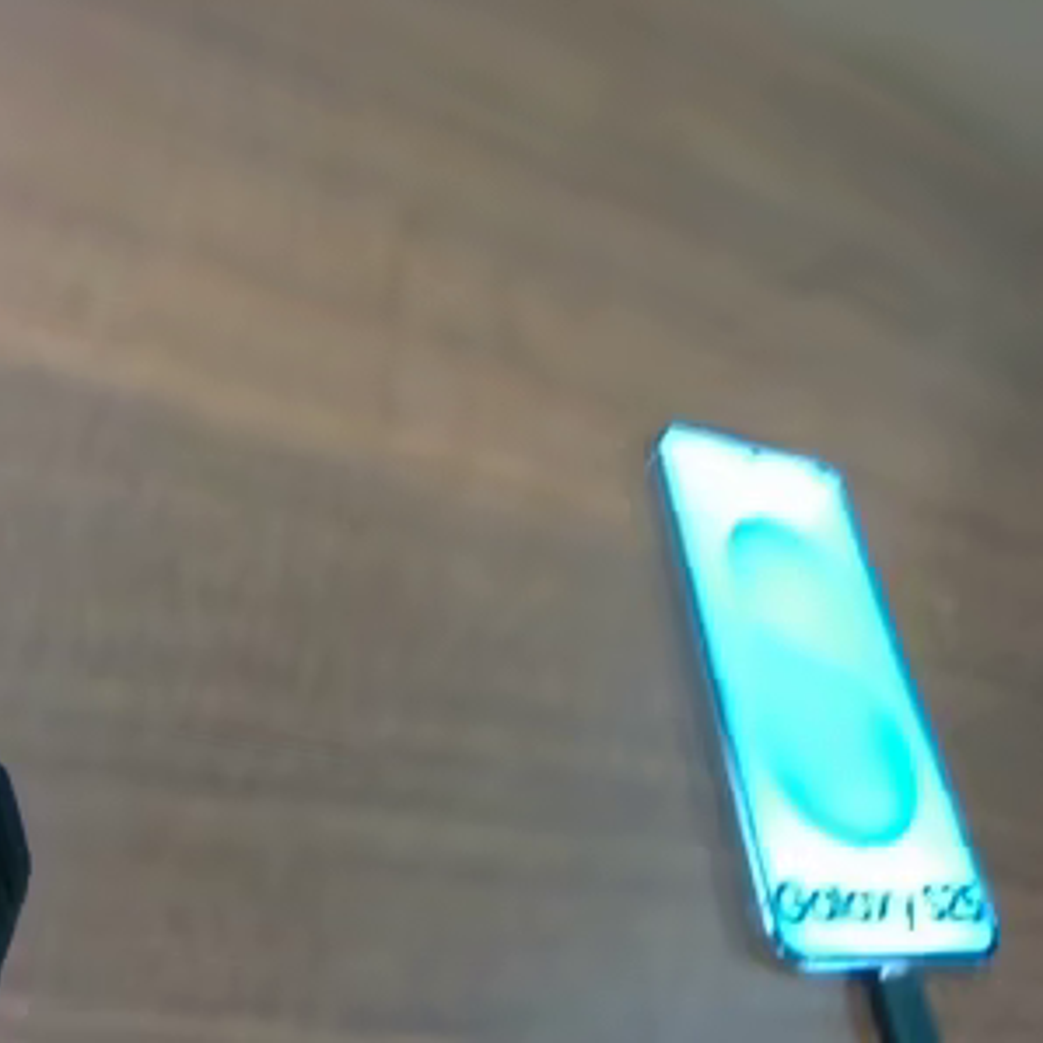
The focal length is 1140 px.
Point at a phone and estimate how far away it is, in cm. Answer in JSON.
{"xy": [873, 890], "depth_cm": 26.1}
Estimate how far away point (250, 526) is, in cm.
24.2
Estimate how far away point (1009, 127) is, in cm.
69.5
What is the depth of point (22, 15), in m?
0.30
